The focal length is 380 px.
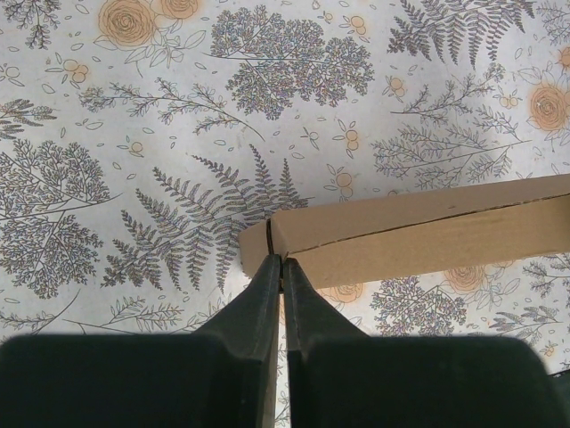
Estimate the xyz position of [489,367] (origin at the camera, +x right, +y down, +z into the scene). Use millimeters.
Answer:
(17, 13, 32)

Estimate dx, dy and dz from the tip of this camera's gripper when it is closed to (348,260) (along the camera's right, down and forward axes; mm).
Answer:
(27, -1, 13)

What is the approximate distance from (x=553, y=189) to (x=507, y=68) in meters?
0.21

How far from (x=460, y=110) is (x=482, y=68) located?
0.05 m

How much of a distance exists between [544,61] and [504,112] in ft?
0.23

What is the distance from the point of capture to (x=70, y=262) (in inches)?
10.25

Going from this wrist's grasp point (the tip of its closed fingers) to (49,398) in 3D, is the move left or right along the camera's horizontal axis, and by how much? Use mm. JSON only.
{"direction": "left", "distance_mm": 18}

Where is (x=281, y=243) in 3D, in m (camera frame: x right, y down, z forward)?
(-0.001, 0.012, 0.148)

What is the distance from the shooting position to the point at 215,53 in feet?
0.95

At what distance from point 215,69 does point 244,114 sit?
0.130ft

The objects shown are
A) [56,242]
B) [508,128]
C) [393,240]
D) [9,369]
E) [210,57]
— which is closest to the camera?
[9,369]

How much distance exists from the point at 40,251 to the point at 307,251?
20.1cm

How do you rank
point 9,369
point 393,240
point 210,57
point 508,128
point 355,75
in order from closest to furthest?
point 9,369 → point 393,240 → point 210,57 → point 355,75 → point 508,128

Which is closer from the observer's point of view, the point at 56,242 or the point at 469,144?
the point at 56,242

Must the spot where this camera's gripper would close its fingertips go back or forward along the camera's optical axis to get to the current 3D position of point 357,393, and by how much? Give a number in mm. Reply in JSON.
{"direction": "back", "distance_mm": 119}

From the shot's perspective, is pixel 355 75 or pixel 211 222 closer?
pixel 211 222

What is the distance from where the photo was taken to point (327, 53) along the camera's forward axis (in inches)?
12.13

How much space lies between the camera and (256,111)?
0.962 feet

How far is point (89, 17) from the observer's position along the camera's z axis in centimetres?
27.4

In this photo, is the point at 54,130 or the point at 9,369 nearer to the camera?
the point at 9,369

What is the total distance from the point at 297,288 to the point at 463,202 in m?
0.10

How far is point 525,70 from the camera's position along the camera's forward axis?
0.34 m

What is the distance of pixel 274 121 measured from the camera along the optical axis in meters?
0.30

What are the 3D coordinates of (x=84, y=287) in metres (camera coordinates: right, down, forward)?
(-0.137, 0.050, 0.261)

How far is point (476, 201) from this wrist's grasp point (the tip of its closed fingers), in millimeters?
95

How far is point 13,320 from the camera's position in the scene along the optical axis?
0.25 m

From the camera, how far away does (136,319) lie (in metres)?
0.27
